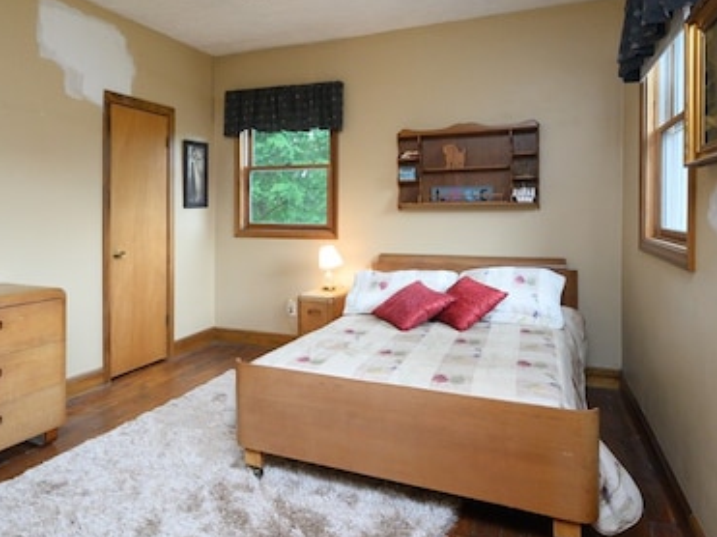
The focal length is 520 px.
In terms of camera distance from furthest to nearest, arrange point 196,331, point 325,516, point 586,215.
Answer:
point 196,331, point 586,215, point 325,516

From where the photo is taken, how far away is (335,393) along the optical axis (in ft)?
7.52

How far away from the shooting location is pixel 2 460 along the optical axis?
8.37ft

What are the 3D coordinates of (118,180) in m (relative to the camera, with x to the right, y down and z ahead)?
(-1.81, -0.67, 3.70)

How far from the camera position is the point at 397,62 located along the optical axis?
4222 mm

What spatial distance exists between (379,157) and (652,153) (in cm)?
198

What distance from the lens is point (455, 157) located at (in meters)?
4.12

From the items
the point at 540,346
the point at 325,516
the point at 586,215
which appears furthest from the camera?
the point at 586,215

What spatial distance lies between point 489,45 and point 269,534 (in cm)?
358

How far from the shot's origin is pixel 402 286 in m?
3.65

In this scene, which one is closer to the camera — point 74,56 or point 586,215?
point 74,56

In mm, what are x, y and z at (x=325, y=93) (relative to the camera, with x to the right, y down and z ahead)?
(-295, -1509, 4330)

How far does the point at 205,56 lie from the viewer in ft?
15.1

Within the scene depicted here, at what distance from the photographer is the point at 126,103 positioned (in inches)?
145

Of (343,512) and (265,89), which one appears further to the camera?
(265,89)

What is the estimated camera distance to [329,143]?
4.48 meters

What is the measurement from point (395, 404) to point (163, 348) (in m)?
2.73

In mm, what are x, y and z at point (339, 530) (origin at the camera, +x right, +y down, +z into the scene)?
(-89, 986, 2100)

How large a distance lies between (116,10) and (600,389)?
4390 mm

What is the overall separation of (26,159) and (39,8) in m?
0.97

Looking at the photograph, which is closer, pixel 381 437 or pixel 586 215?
pixel 381 437

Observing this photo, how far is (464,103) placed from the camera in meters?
4.09

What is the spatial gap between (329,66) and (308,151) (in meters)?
0.76
